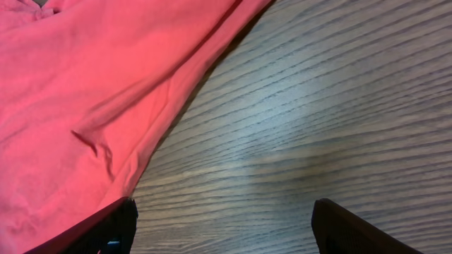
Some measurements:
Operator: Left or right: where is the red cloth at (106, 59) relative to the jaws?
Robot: Left
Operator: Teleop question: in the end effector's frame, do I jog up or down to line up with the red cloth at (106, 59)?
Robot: Up
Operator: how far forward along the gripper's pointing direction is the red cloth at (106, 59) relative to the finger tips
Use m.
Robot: 0.194 m
